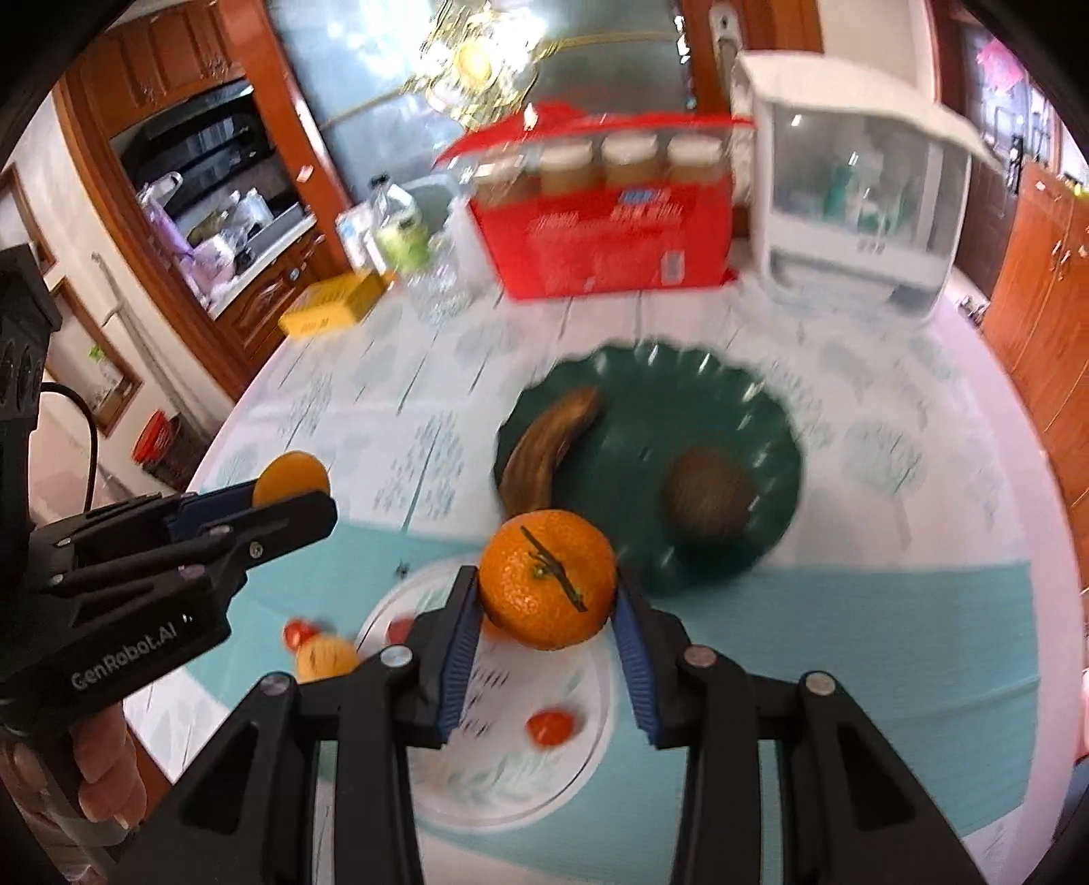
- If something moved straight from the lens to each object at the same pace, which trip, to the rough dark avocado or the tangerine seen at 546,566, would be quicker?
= the tangerine
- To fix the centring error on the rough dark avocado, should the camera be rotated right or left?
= right
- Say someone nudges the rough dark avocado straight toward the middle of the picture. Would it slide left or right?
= left
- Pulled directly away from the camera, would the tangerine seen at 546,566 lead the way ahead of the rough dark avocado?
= no
